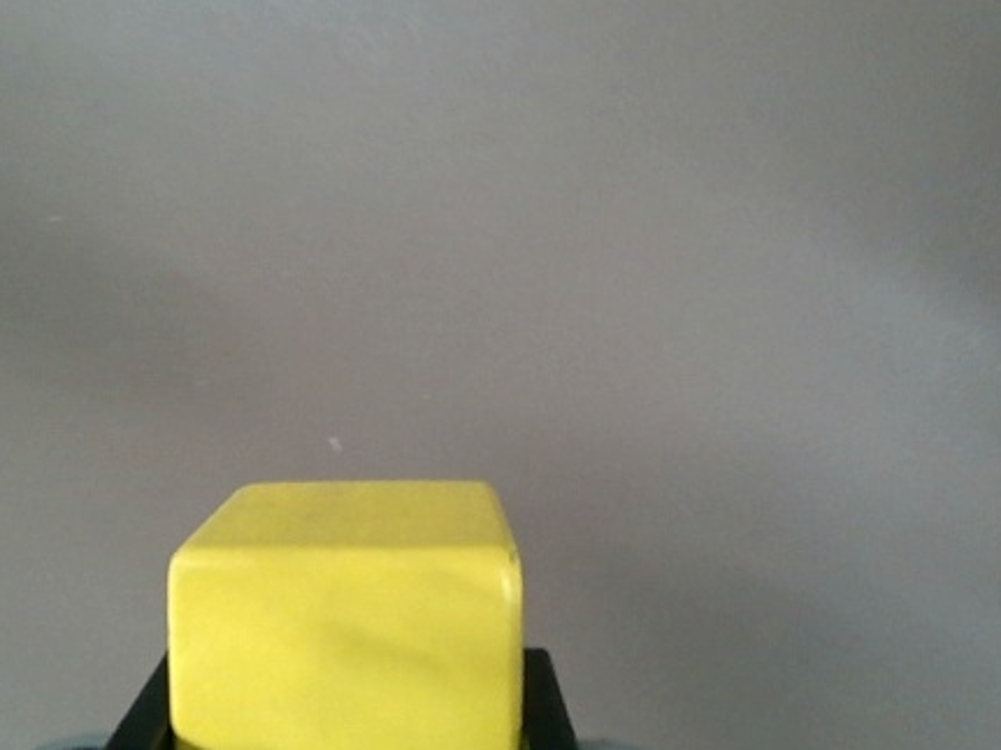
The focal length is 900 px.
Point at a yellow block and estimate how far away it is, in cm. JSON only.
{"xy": [342, 611], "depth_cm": 13.0}
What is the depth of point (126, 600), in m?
0.40
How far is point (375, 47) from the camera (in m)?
0.35
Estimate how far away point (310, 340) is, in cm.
36.9
